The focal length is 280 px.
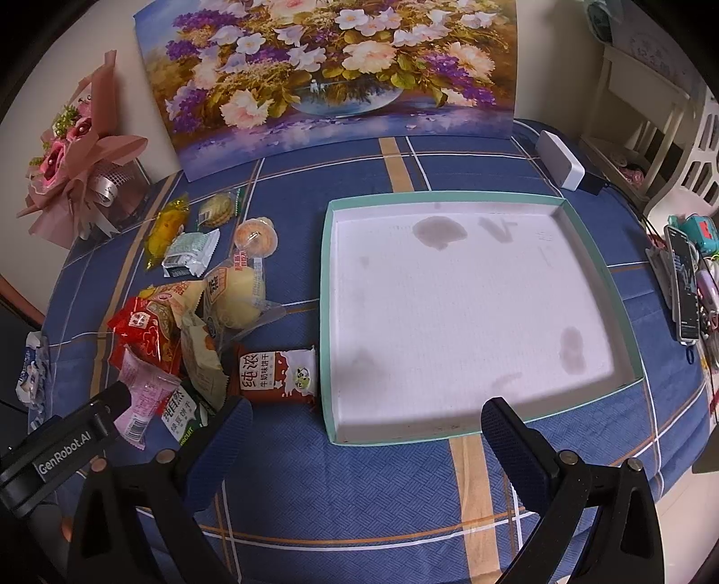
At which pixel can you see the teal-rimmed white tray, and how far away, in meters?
(330,315), 0.233 meters

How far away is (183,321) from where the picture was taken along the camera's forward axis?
200 mm

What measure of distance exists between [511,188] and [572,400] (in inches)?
10.69

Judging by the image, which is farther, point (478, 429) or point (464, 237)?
point (464, 237)

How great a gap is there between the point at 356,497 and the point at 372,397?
8.0cm

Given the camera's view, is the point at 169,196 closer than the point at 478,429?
No

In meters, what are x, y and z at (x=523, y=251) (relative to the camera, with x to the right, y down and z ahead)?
(0.169, -0.069, 0.253)

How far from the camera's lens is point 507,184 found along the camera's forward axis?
305mm

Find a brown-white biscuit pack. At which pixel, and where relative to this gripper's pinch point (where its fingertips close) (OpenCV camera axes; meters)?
(277, 373), offset (-0.067, 0.007, 0.070)

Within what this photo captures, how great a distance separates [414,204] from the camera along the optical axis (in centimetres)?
27.0

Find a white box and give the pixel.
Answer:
(560, 164)

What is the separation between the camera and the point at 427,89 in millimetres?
304

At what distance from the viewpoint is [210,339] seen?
200 millimetres

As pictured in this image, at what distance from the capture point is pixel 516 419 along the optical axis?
80 millimetres

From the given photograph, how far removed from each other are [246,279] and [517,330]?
238 millimetres

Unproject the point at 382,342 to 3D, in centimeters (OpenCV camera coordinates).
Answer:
(1.5, 2.2, 22.5)

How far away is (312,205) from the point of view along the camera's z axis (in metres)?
0.31

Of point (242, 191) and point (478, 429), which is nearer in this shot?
point (478, 429)

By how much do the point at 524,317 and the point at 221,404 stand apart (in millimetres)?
275

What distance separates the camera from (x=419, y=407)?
7.85 inches

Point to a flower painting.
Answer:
[333, 77]
